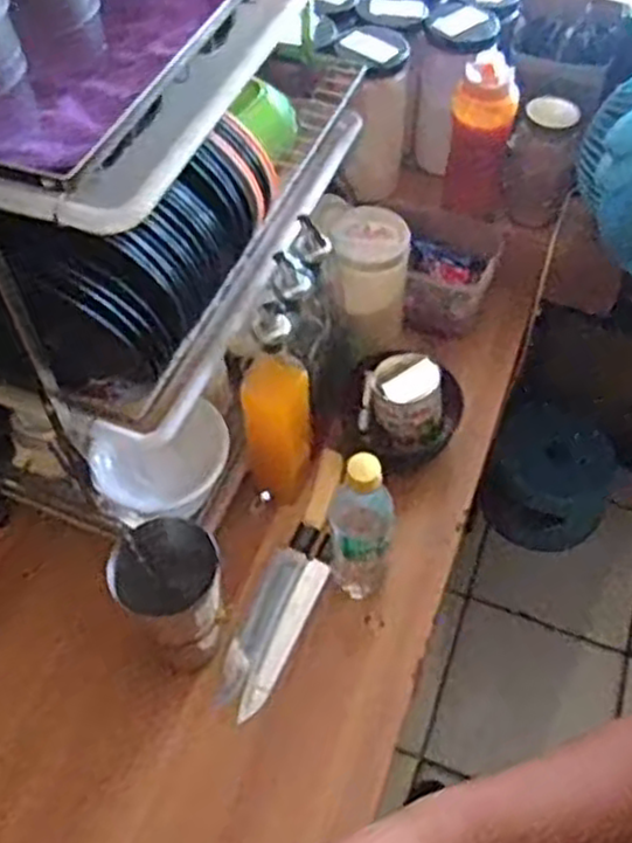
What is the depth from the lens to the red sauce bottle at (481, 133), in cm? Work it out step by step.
Edge pixels: (496, 48), (463, 214)
Actual size parallel to the image plane ≈ 20.3 cm
Size in pixels = √((496 − 463)² + (214 − 48)²) = 169 px
Focal length ≈ 830 px
Depth = focal length × actual size / size in pixels = 830 × 20.3 / 169 = 99.7 cm
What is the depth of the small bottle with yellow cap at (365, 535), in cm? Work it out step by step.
Edge pixels: (360, 451), (360, 600)
Actual size parallel to the image plane ≈ 14.0 cm
Size in pixels = 600 − 451 = 149 px
Depth = focal length × actual size / size in pixels = 830 × 14.0 / 149 = 78.0 cm
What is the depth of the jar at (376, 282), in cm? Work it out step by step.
Edge pixels: (371, 205), (371, 356)
Actual size parallel to the image plane ≈ 17.2 cm
Size in pixels = 356 − 205 = 151 px
Depth = focal length × actual size / size in pixels = 830 × 17.2 / 151 = 94.5 cm
